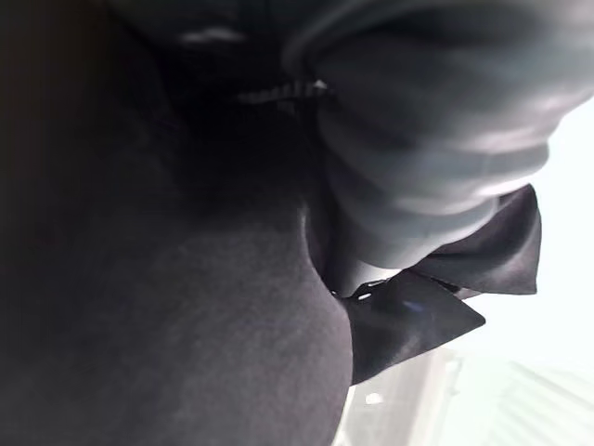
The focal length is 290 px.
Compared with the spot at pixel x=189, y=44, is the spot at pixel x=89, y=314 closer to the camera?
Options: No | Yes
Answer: Yes
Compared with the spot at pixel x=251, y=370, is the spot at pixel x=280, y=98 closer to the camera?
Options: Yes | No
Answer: No
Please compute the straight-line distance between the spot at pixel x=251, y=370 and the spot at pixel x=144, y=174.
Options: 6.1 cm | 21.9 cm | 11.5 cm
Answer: 6.1 cm
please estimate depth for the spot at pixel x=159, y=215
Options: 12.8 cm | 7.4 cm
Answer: 7.4 cm
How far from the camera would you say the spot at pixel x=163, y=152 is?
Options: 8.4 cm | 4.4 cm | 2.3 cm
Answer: 8.4 cm
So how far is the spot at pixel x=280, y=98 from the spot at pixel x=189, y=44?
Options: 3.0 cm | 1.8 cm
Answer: 3.0 cm
